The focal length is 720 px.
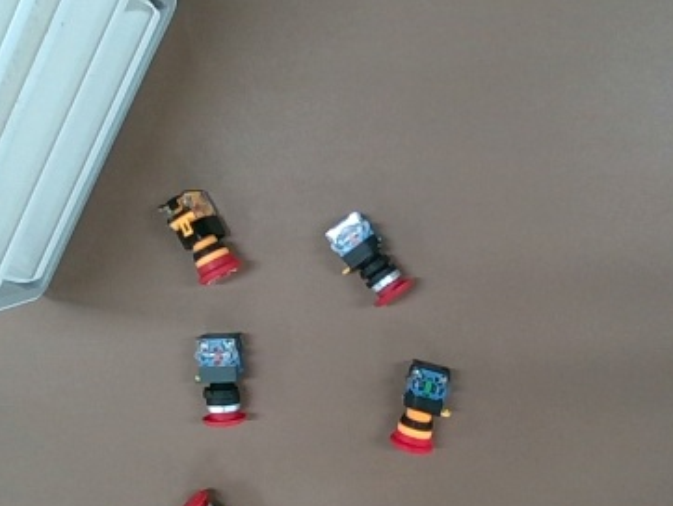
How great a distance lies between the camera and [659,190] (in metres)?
0.595

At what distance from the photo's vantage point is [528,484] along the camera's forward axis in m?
0.626

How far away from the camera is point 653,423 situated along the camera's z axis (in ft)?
2.007

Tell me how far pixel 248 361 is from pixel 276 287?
0.234ft

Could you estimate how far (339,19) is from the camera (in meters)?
0.606

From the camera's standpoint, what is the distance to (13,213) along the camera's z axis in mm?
541

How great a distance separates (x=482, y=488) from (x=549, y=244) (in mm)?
226

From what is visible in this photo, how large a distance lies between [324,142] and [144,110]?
15.5cm

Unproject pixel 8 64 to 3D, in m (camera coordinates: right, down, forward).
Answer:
(-0.185, -0.106, 0.424)

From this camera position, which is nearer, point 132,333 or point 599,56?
point 599,56

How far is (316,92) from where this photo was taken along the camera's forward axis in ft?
2.009

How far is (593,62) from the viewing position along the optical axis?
591mm

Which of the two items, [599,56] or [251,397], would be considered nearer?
[599,56]

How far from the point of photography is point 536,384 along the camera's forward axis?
0.618 metres

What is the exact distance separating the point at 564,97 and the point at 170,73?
1.079 feet

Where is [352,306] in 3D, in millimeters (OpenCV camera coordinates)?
(14, 47, 625)

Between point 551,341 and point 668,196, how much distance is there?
0.514ft

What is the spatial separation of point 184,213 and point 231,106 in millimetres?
99

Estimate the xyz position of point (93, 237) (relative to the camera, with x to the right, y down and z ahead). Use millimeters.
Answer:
(-210, -13, 639)

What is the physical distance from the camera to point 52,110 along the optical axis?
0.524 meters

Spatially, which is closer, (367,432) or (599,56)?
(599,56)
